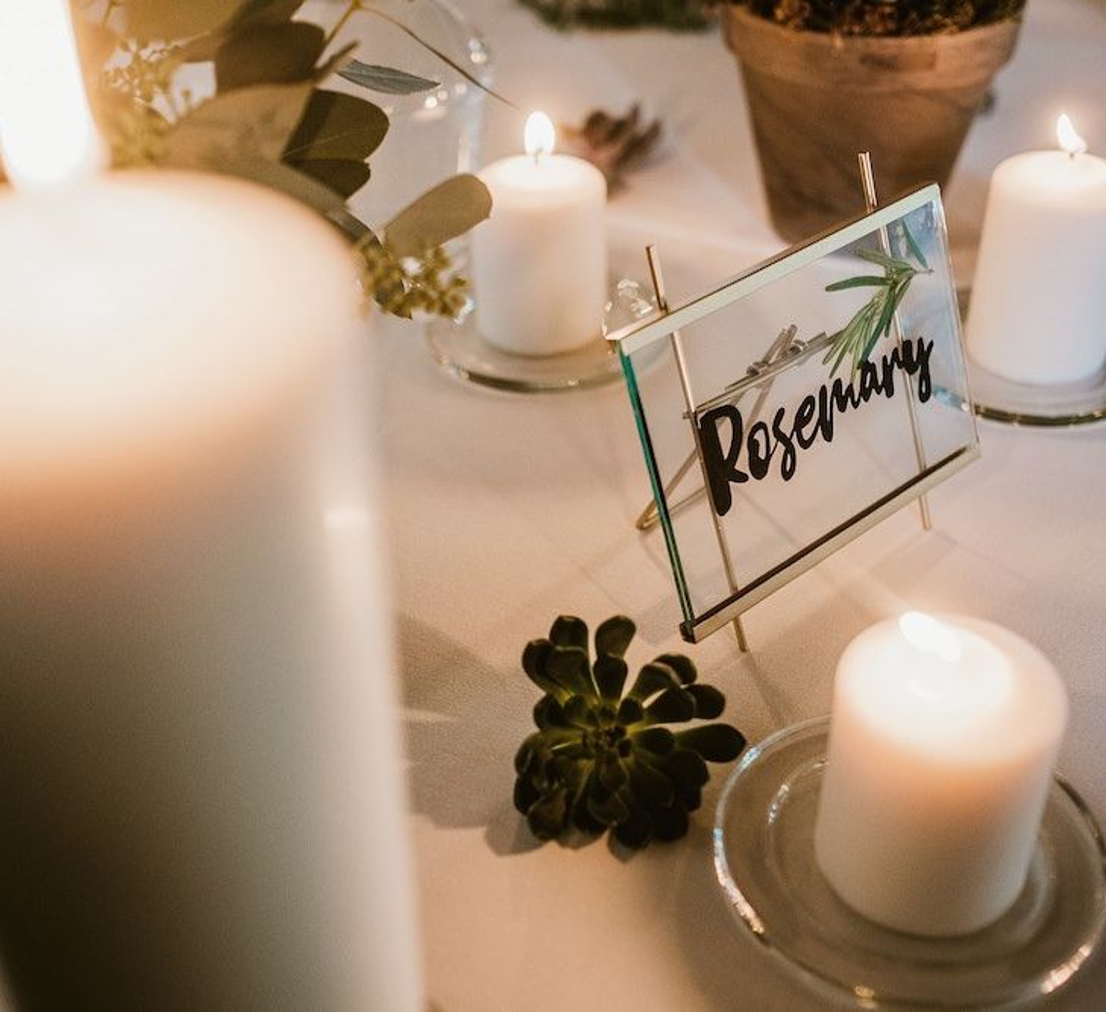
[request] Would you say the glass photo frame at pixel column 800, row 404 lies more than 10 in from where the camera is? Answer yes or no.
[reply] yes
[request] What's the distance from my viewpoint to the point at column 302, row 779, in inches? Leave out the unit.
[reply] 15.6
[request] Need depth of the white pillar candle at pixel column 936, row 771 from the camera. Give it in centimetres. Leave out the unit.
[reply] 52.7
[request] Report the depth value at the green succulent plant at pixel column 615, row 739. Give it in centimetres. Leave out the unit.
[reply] 58.9
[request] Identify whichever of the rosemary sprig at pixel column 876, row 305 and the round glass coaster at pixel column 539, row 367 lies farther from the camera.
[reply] round glass coaster
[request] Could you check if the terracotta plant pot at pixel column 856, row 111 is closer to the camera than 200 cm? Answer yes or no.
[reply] yes
